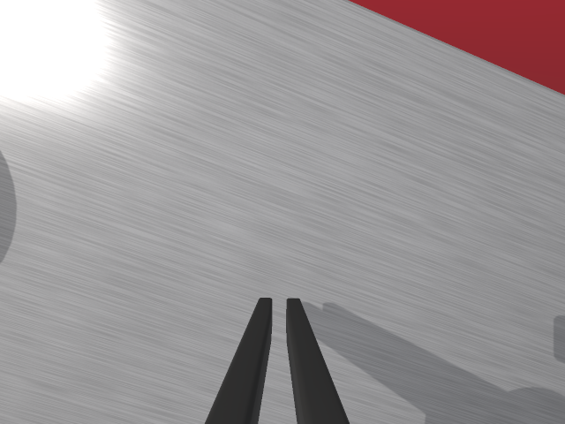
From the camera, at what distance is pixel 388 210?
0.510 feet

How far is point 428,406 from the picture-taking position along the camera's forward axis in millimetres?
175

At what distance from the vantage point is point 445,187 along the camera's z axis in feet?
0.506

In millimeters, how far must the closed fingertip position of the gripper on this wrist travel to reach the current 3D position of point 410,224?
81

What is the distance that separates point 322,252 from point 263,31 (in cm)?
11.1

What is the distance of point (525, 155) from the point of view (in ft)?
0.501

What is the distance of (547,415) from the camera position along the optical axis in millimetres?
179

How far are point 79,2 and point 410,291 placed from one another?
8.43 inches

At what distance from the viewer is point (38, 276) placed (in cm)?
15.5

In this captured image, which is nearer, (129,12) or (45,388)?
(129,12)

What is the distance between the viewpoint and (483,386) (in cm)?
17.4

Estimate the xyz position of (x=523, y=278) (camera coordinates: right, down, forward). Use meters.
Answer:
(0.132, 0.036, 0.164)

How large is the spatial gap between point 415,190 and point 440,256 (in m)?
0.039

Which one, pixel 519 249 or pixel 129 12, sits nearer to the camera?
pixel 129 12

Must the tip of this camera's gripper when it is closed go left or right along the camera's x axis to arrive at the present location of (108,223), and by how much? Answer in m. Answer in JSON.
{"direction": "left", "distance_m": 0.087}

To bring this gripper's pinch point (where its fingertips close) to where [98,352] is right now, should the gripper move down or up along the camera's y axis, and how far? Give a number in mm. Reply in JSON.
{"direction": "down", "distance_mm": 29}

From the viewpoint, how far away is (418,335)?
168 mm

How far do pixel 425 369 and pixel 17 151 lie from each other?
243 mm

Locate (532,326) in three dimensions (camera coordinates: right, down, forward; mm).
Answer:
(141, 64, 169)

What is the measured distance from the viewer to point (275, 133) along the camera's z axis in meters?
0.147

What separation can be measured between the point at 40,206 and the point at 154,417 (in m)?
0.131

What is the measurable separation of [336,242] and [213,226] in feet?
0.213

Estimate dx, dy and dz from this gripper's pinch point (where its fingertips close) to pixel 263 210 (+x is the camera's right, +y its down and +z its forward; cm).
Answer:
(-0.8, -4.8, 1.3)

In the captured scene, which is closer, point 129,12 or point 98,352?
point 129,12

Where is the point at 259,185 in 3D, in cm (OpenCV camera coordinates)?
(-1.1, -1.4, 15.1)
